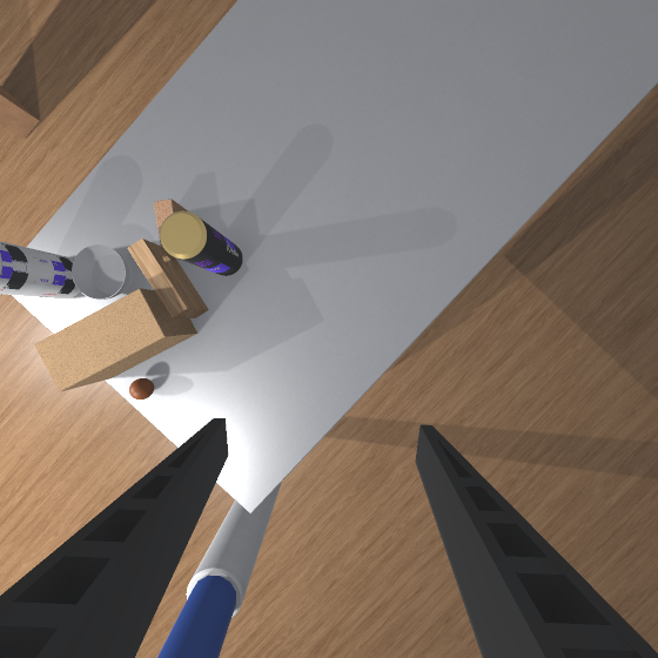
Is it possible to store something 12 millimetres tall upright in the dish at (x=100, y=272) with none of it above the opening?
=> yes
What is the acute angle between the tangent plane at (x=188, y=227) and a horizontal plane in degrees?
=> 0
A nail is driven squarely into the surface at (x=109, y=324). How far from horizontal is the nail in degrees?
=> 90
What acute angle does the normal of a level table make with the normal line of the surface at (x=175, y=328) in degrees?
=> 90
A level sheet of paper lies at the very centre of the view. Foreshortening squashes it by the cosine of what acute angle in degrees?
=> 2
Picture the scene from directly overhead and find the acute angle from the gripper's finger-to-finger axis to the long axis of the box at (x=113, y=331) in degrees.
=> 29
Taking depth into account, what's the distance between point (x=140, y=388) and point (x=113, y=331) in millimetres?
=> 104
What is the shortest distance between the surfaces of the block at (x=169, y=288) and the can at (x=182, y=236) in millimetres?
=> 41
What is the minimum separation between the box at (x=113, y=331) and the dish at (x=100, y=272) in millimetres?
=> 31
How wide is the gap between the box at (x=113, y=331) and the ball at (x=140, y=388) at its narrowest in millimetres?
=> 22
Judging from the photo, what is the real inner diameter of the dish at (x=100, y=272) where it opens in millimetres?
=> 78
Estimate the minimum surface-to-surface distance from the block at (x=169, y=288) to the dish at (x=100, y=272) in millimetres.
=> 33
